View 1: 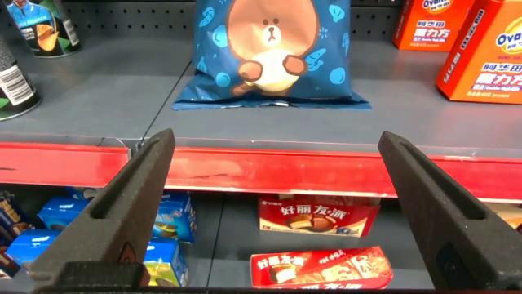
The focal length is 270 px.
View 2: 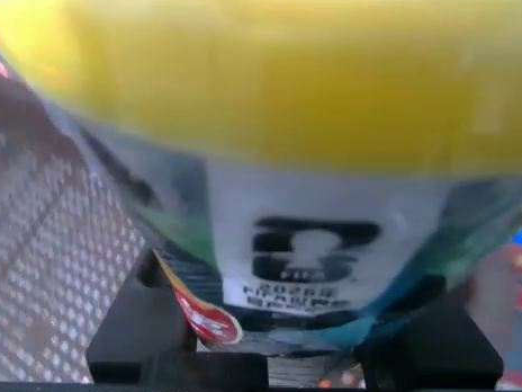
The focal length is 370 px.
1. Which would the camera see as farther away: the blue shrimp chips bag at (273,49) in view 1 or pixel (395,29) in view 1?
pixel (395,29) in view 1
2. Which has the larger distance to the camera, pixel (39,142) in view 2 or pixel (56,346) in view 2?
pixel (39,142) in view 2
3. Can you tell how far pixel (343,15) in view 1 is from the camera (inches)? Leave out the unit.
10.7
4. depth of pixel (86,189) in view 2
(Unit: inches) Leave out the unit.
13.4
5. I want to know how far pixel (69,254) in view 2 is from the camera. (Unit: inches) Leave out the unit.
12.6
